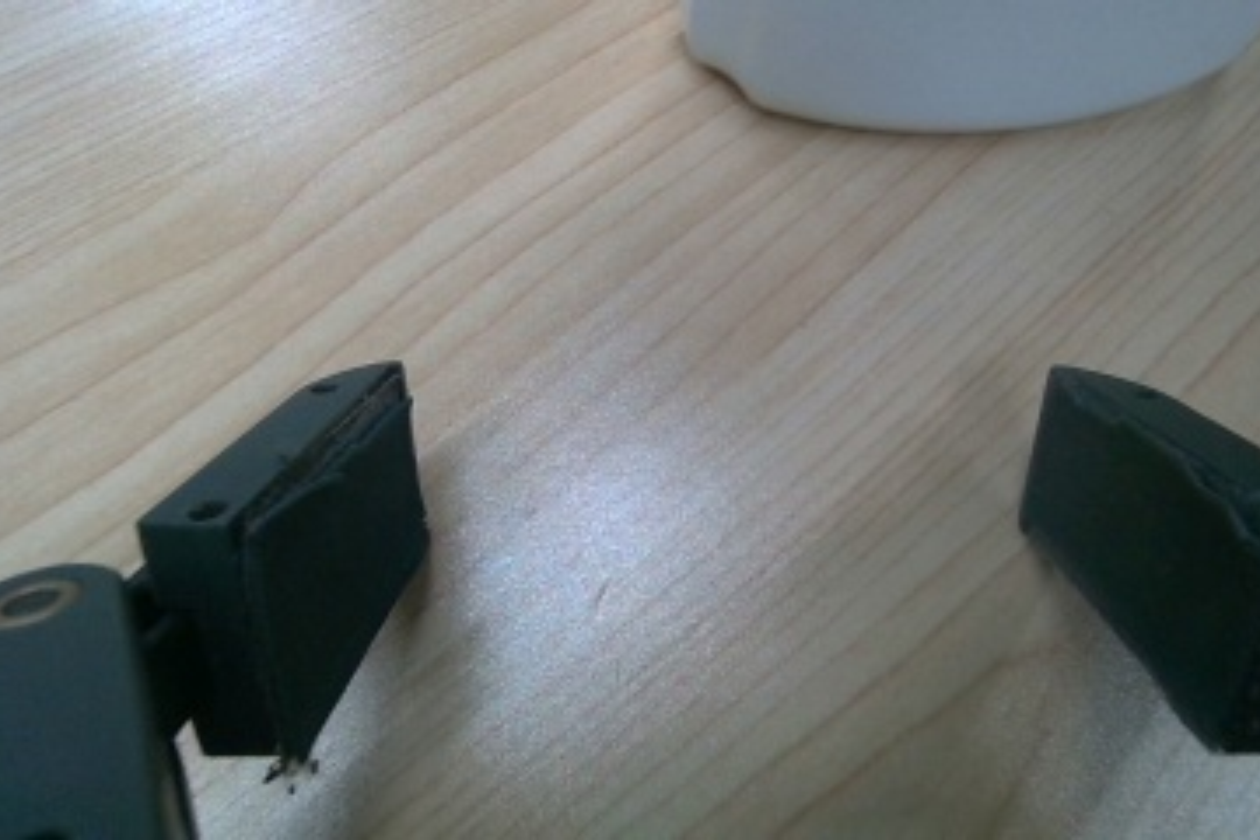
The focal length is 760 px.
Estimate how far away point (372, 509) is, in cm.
7.8
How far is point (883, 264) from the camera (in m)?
0.120
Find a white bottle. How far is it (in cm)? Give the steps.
Pixel: (908, 64)
Edges: (708, 64), (1223, 64)
Apparent size = 1223 - 708 = 515 px
Physical size ≈ 9.3 cm
Depth = focal length * physical size / apparent size = 760 * 9.3 / 515 = 13.7 cm
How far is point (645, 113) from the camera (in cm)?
13.3
